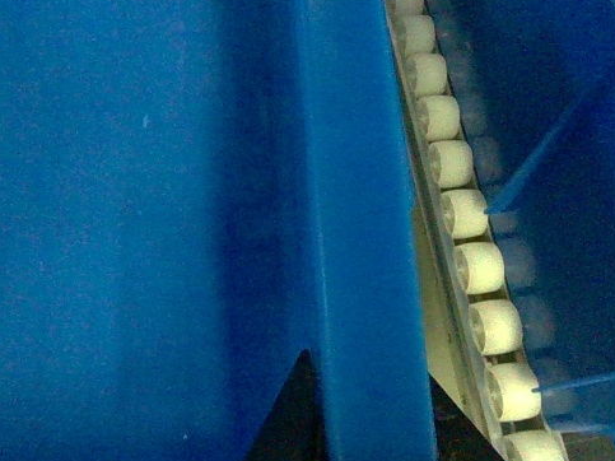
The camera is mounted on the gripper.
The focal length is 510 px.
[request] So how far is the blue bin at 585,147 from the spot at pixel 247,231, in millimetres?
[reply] Approx. 147 millimetres
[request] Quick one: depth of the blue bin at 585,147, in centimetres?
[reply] Approx. 19.2 centimetres
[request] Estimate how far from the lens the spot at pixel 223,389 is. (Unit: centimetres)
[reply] Approx. 22.0 centimetres
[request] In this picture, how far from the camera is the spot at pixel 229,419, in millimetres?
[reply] Approx. 216 millimetres
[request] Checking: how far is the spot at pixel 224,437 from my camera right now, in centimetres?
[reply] Approx. 21.4 centimetres
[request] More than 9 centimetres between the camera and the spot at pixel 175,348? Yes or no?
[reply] Yes
